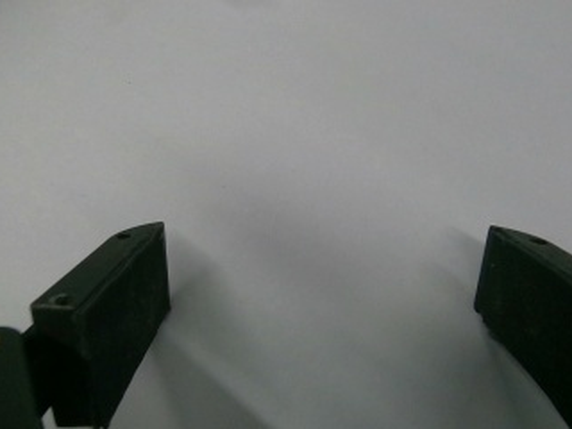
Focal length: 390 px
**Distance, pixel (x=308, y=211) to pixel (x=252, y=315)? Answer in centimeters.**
3.4 centimeters

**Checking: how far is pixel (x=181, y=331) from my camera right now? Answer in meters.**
0.099 meters

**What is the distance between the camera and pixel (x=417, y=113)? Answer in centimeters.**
13.4 centimeters

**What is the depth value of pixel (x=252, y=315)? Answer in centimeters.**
10.1 centimeters

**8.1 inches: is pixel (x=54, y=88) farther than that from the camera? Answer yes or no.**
No

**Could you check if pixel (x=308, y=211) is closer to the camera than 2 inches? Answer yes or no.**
No

